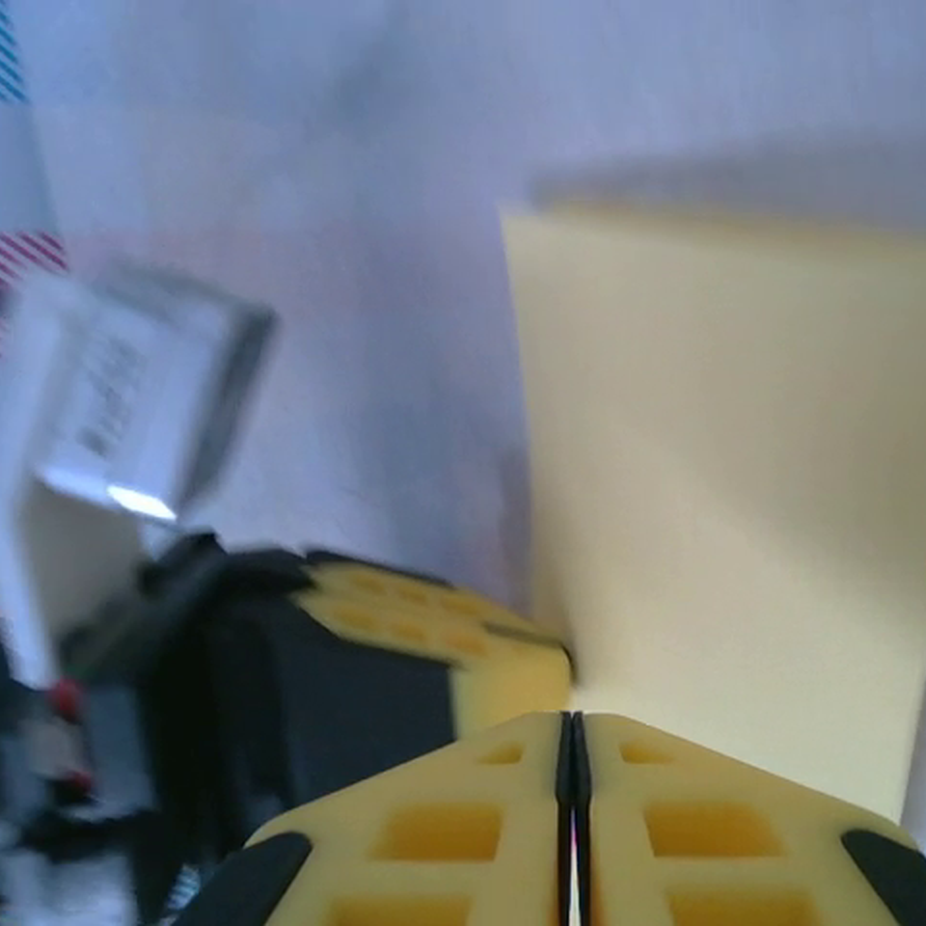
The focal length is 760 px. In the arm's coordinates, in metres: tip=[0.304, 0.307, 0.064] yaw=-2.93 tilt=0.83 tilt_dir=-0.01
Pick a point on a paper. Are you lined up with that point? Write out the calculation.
Paper: pixel (762, 483)
Where the gripper would land if lowered straight down: (809, 603)
Gap right in the picture ≈ -0.010 m
Gap up in the picture ≈ 0.020 m
Picture right, in the arm's axes = (cos(yaw), sin(yaw)) = (cos(-2.93), sin(-2.93)) = (-0.978, -0.210)
Picture up, in the arm's axes = (-sin(yaw), cos(yaw)) = (0.210, -0.978)
Move = gap right · picture right + gap up · picture up = -0.010 · (-0.978, -0.210) + 0.020 · (0.210, -0.978) = (0.014, -0.017) m
New position = tip + move = (0.304, 0.307) + (0.014, -0.017) = (0.318, 0.290) m
Distance to move = √(0.014² + (-0.017)²) = 0.022 m
Lined up (within 0.02 m)? 0.022 ≥ 0.02, so no
